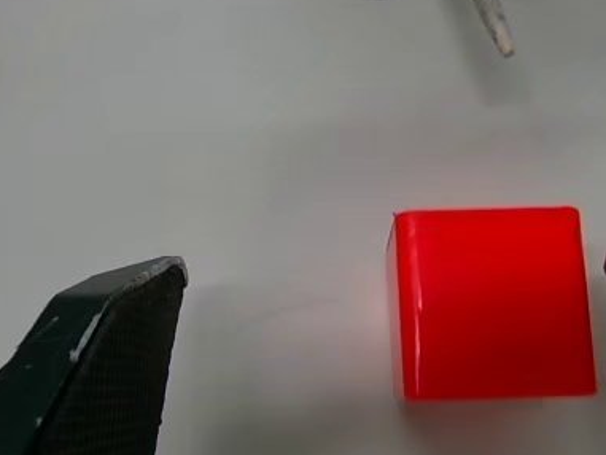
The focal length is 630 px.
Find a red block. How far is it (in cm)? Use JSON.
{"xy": [489, 301], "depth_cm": 8.9}
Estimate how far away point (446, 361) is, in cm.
8.7
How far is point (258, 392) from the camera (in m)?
0.111
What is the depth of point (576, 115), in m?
0.126
